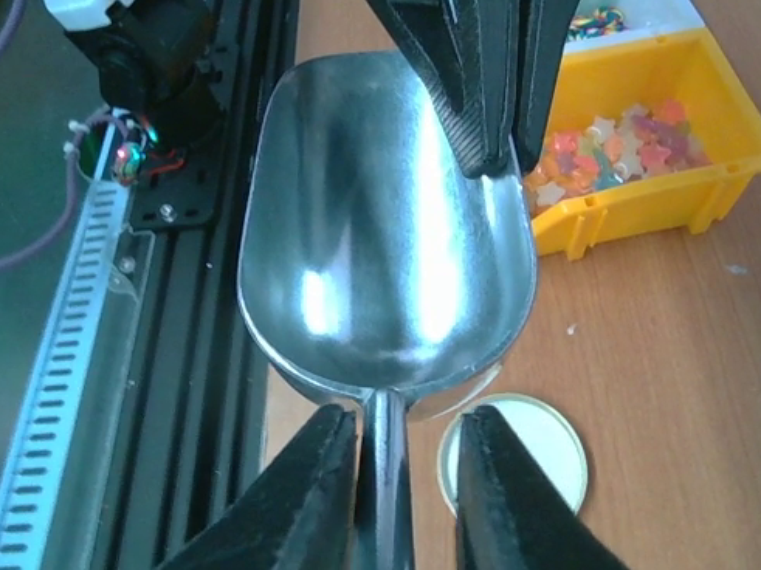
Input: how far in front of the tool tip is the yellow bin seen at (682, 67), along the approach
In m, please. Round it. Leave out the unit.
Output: 0.38
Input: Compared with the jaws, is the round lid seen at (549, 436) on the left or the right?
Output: right
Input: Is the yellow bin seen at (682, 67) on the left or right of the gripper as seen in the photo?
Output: right
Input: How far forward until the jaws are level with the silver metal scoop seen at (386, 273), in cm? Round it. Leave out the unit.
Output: 7
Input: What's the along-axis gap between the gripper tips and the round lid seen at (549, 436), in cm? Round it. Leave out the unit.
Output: 21
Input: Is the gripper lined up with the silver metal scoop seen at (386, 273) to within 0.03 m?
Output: yep
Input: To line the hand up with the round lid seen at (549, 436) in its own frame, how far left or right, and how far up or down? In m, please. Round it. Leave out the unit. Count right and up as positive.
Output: [0.08, -0.20]
